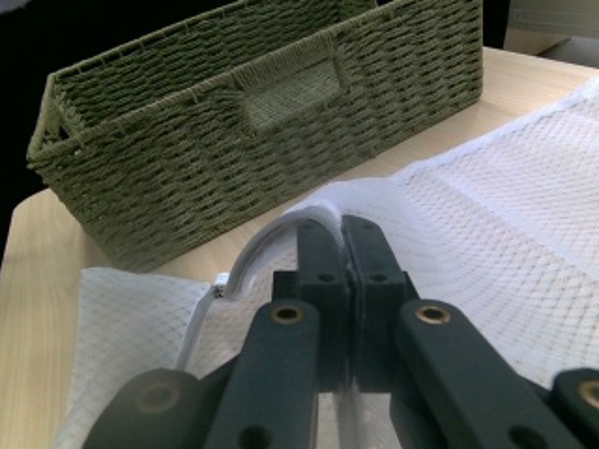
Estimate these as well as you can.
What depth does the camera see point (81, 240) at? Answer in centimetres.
~40.1 centimetres.

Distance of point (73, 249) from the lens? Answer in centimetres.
~39.1 centimetres.

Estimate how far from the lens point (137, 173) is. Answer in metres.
~0.297 metres.

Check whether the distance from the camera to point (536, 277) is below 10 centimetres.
No.

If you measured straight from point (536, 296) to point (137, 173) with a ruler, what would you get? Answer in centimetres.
~27.2 centimetres.

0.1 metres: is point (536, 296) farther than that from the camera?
Yes.

